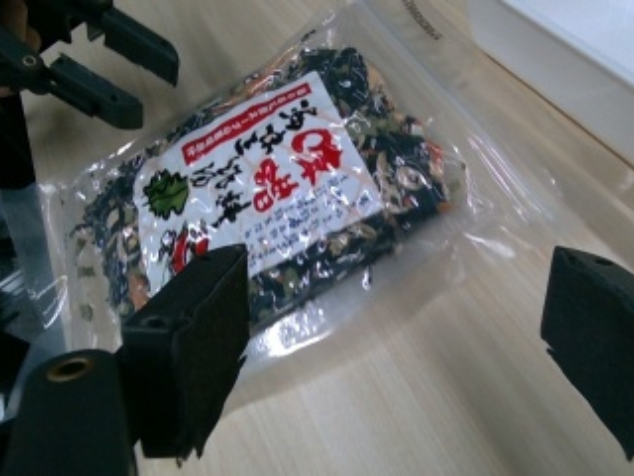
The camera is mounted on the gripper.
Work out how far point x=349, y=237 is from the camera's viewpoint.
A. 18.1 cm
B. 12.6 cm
A. 18.1 cm

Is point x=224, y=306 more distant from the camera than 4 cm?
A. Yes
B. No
A. Yes

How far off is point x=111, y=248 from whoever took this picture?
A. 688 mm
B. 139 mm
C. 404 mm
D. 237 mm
D. 237 mm

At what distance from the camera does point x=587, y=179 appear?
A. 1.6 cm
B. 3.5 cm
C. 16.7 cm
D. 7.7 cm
C. 16.7 cm

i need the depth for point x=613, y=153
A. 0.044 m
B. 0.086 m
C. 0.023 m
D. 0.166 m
D. 0.166 m

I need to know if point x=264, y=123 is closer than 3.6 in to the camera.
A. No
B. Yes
A. No

